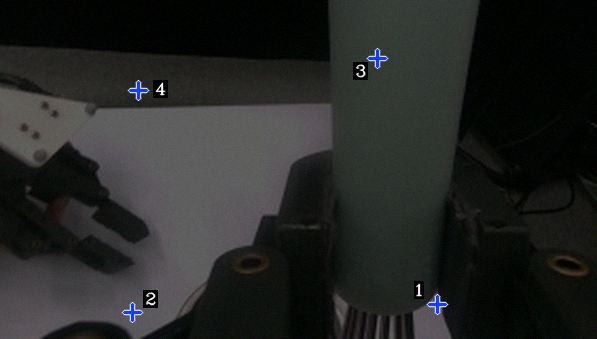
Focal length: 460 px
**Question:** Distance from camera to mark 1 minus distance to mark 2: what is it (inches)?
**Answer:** 2.9 in

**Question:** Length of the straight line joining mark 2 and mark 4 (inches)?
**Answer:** 42.9 in

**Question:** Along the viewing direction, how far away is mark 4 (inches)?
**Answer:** 53.1 in

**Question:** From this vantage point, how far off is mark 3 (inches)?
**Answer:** 2.8 in

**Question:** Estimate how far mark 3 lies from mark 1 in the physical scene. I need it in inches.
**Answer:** 16.3 in

